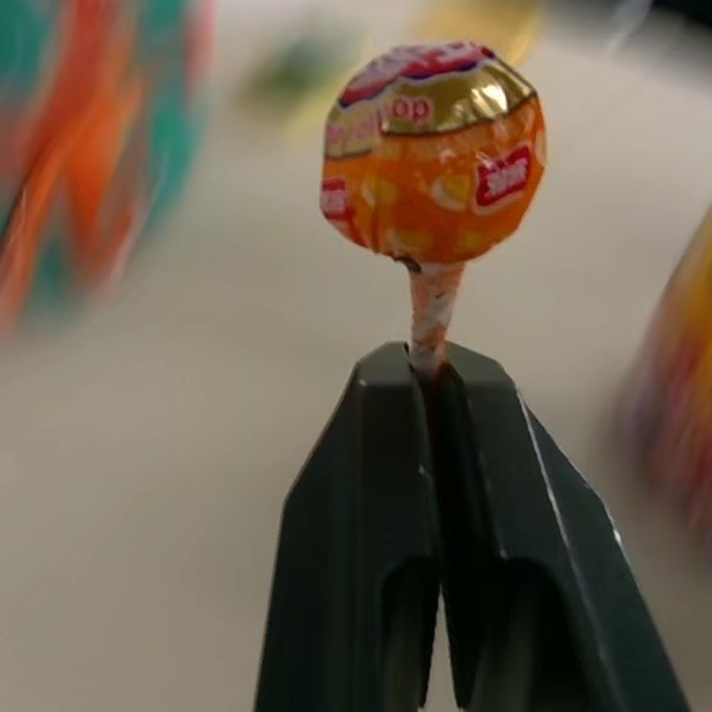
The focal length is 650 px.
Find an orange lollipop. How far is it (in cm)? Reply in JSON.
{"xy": [434, 150], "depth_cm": 7.6}
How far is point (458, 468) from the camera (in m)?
0.069
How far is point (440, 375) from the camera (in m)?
0.086
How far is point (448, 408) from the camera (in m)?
0.078
